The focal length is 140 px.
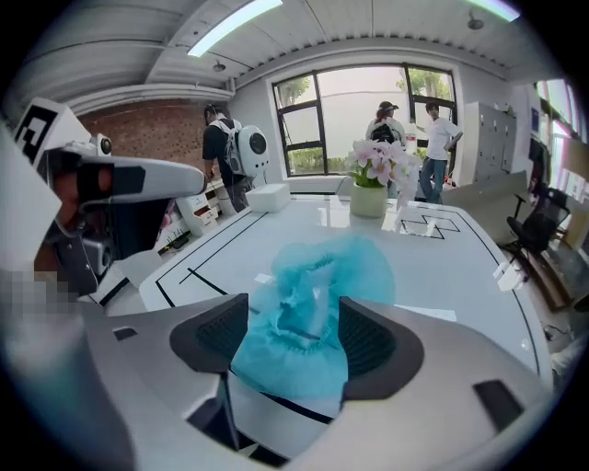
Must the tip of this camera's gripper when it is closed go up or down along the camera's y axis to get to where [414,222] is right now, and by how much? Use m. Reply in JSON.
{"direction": "up", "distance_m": 0.073}

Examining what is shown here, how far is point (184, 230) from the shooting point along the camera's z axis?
2153mm

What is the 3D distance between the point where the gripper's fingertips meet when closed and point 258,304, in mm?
95

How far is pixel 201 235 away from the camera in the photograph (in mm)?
2099

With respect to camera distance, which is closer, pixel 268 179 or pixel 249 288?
pixel 249 288

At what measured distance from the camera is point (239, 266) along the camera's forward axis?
0.870ft

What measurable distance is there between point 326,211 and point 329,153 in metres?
2.773

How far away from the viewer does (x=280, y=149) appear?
282.4cm

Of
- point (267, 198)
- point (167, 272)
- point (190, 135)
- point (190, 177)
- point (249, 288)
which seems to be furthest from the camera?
point (190, 135)

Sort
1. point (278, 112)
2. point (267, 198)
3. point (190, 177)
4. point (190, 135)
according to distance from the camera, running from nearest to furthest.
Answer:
point (190, 177), point (267, 198), point (190, 135), point (278, 112)

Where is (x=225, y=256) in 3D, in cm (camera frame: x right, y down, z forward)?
(-14.9, 6.0, 29.8)

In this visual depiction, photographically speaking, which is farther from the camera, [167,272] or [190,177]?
[167,272]

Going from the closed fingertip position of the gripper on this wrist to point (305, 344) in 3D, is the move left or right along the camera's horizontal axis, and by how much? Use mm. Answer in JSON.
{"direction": "right", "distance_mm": 21}

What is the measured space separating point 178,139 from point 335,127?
9.662 feet

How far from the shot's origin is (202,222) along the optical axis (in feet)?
6.305

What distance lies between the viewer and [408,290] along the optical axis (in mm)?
157

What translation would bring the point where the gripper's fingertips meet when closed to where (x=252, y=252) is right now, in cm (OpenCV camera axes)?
(-7.8, -0.3, 19.1)

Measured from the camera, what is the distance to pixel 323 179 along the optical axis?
275.9cm

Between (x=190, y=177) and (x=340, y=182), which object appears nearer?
(x=190, y=177)

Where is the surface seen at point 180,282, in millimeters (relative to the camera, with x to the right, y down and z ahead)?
(-231, 111, 236)

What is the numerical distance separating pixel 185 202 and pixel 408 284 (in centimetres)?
249.9

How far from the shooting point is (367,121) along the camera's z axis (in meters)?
1.992

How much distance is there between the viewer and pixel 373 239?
26.8 centimetres

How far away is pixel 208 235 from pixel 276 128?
3.097 meters

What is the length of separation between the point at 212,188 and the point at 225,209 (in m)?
0.628

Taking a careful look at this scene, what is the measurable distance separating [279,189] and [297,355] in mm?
434

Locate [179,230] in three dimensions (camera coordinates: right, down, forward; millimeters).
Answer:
(-1978, 9, 2067)
